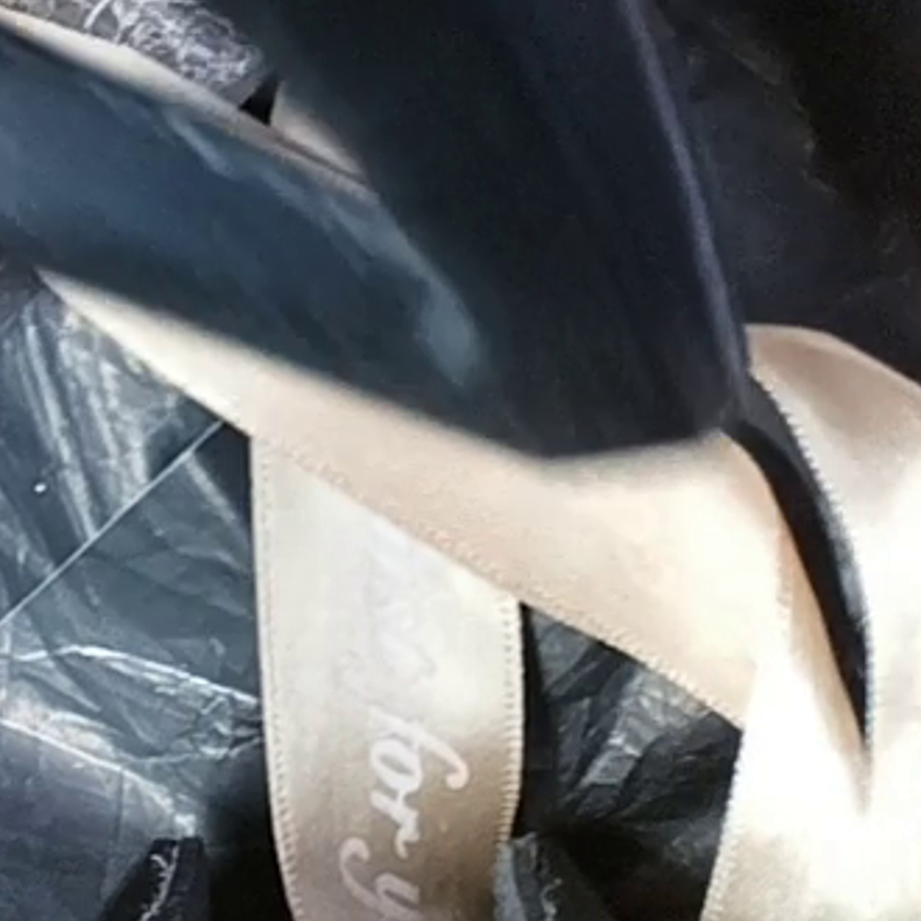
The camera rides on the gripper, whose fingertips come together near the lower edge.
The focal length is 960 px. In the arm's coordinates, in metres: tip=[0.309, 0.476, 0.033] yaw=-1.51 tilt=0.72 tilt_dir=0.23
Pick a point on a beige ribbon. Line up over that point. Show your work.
Beige ribbon: at (886, 902)
Where the gripper would land: (352, 881)
Offset right in the image ≈ 0.053 m
Offset up in the image ≈ -0.001 m
Image right, in the arm's axes = (cos(yaw), sin(yaw)) = (cos(-1.51), sin(-1.51)) = (0.061, -0.998)
Image up, in the arm's axes = (-sin(yaw), cos(yaw)) = (0.998, 0.061)
Move = offset right * image right + offset up * image up = 0.053 * (0.061, -0.998) + (-0.001) * (0.998, 0.061) = (0.002, -0.053) m
Target = tip + move = (0.309, 0.476) + (0.002, -0.053) = (0.311, 0.423) m
Length of the move = sqrt(0.002^2 + (-0.053)^2) = 0.053 m
Lined up to begin with (within 0.02 m)? 0.053 >= 0.02, so no
